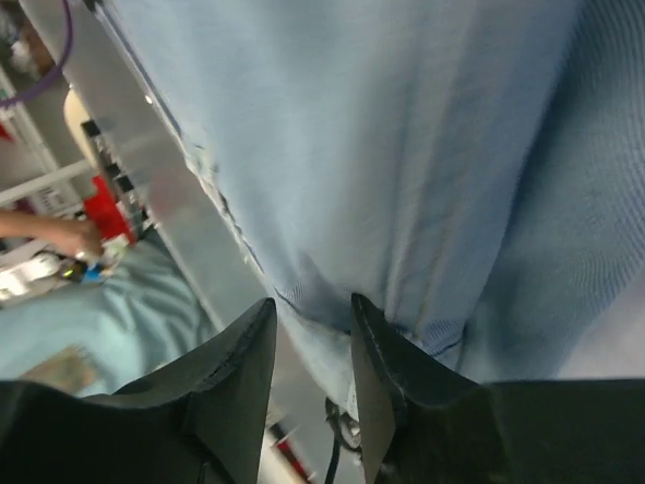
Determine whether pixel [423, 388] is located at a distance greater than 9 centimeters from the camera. nope
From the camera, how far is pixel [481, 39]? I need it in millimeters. ~105 millimeters
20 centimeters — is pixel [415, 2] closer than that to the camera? yep
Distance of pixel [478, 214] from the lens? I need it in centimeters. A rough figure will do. ~13 centimeters
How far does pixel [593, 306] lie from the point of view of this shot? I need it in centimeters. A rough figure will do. ~12 centimeters
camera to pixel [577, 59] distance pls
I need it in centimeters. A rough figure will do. ~10 centimeters
